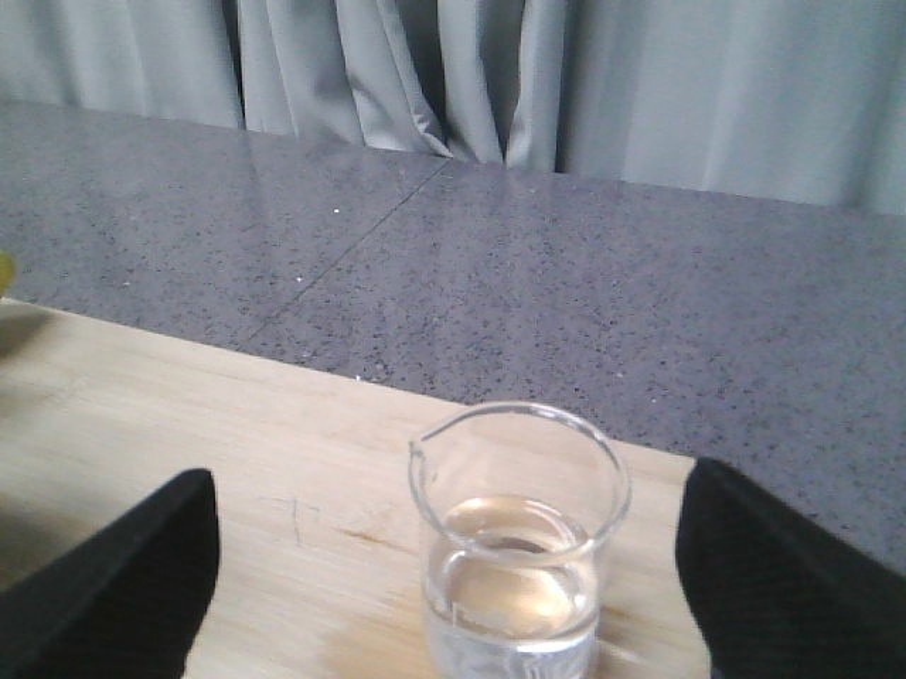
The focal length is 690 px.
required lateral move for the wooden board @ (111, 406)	left
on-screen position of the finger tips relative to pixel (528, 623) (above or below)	above
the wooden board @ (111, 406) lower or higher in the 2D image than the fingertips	higher
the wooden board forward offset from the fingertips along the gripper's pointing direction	14.0 cm
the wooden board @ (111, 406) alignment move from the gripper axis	left 13.0 cm, down 5.1 cm
